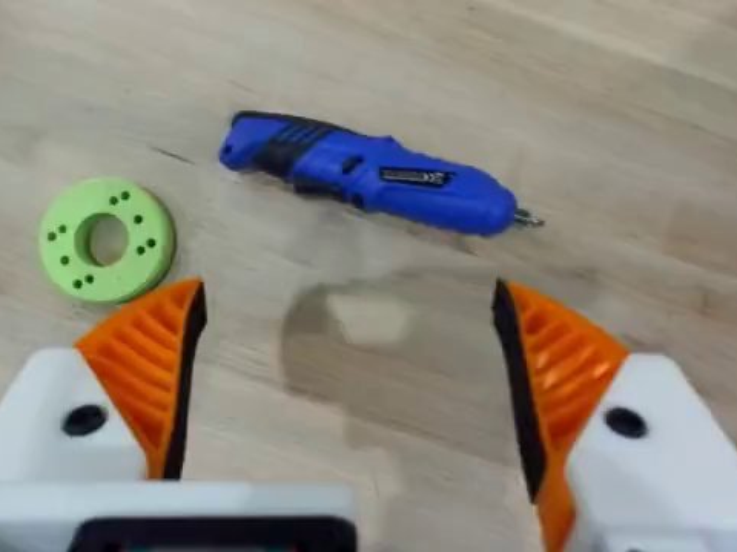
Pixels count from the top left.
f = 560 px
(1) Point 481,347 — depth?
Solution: 412 millimeters.
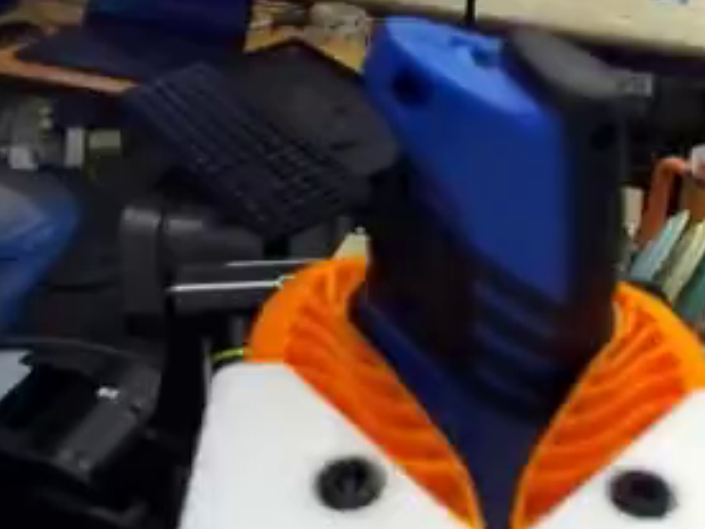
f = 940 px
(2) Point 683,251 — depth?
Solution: 737 millimeters.
